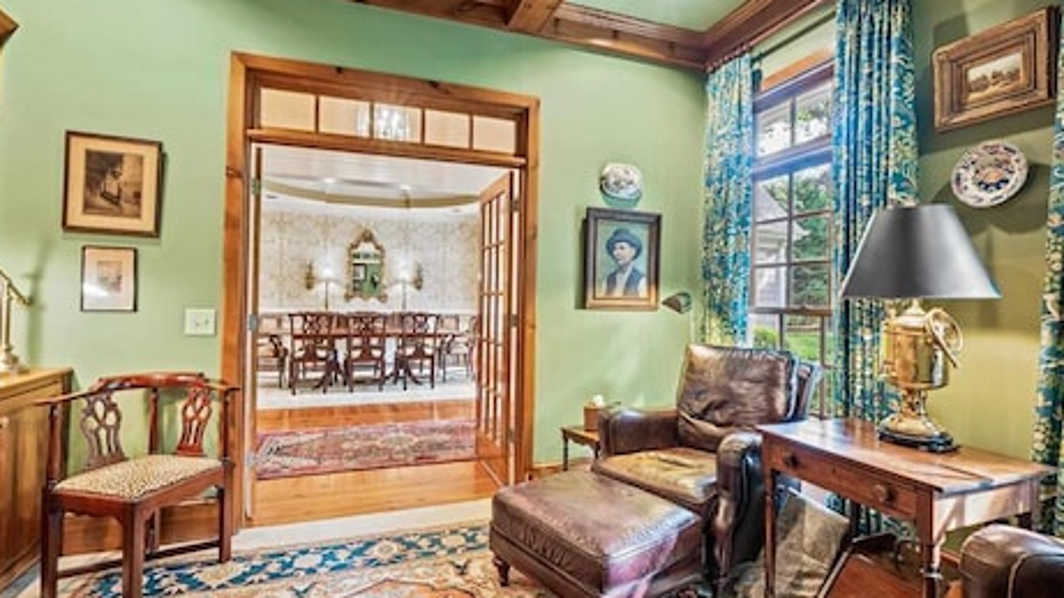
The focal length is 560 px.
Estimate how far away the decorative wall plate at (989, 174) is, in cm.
214.6
